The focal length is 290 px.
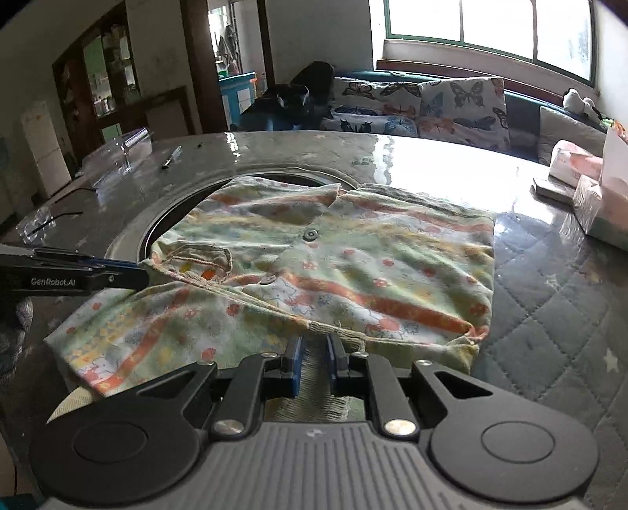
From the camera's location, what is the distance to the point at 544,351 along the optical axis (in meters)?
0.159

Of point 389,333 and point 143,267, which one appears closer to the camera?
point 389,333

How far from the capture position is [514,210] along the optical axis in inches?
11.87

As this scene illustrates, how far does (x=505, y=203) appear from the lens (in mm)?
314

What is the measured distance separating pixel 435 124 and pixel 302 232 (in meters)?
1.692

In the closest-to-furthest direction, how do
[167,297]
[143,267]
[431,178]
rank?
[167,297]
[143,267]
[431,178]

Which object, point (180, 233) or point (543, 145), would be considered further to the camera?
point (543, 145)

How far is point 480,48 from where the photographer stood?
67.35 inches

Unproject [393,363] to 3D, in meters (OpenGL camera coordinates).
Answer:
(0.046, -0.054, -0.161)

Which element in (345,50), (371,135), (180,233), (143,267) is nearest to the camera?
(143,267)

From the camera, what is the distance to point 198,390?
0.219 ft

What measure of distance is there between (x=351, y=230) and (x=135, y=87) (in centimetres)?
371.8

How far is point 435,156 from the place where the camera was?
1.421ft

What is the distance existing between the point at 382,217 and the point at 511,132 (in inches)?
73.91

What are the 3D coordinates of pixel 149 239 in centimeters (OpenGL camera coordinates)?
(-20.0, 3.8, -30.7)

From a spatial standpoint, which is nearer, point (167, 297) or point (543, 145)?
point (167, 297)

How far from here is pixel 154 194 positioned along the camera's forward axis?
0.405m

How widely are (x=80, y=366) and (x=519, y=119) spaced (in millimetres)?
2218

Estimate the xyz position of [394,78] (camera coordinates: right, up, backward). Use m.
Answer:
(0.533, 1.307, -1.595)

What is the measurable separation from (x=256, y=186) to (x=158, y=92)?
3.178m

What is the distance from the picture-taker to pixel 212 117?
2.567 m

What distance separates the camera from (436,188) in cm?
34.4

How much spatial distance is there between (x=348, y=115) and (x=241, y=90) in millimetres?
2397
